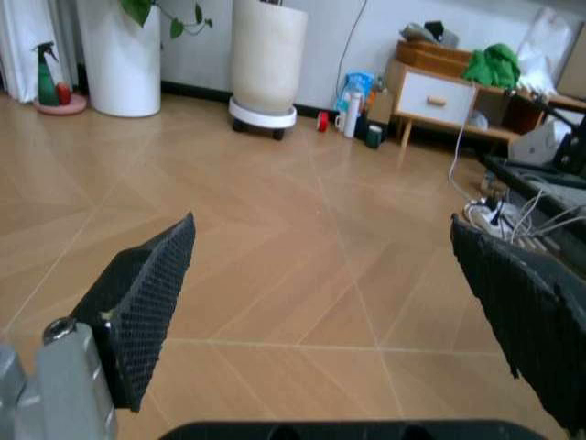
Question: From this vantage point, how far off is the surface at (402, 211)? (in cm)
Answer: 126.5 centimetres

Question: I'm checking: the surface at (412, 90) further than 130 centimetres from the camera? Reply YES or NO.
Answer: YES

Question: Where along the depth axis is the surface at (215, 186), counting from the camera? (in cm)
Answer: 114.3 centimetres

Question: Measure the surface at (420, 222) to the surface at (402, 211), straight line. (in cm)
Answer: 8.3 centimetres

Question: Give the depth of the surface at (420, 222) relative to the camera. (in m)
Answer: 1.220 metres

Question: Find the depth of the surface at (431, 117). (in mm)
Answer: 1823 millimetres

